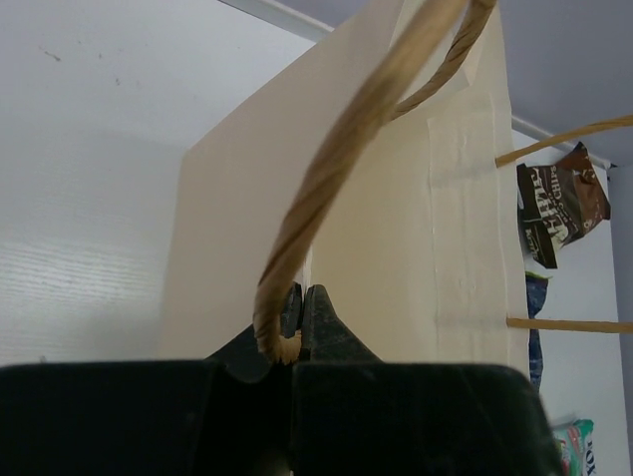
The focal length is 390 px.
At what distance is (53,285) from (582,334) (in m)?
0.802

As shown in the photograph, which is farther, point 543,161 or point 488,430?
point 543,161

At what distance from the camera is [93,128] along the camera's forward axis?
370mm

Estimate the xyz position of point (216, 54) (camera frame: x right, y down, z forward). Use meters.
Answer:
(-0.113, -0.208, 0.443)

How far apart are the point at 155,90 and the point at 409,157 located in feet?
0.994

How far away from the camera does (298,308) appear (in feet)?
0.371

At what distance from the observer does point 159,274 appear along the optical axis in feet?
1.237

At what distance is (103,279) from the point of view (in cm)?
35.4

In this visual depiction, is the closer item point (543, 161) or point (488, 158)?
point (488, 158)

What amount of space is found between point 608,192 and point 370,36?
909mm

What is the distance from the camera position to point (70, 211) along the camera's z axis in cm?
35.0

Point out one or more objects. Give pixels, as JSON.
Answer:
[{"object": "brown twisted-cord handle", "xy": [331, 179]}]

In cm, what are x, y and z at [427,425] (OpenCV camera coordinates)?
(0.9, 1.4, 3.0)

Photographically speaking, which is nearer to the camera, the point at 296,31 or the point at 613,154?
the point at 296,31

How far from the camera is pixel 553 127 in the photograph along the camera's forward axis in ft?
2.370

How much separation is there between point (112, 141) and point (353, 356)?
380 mm

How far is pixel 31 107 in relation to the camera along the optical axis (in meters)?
0.349

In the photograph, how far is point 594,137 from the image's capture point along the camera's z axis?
2.409 ft
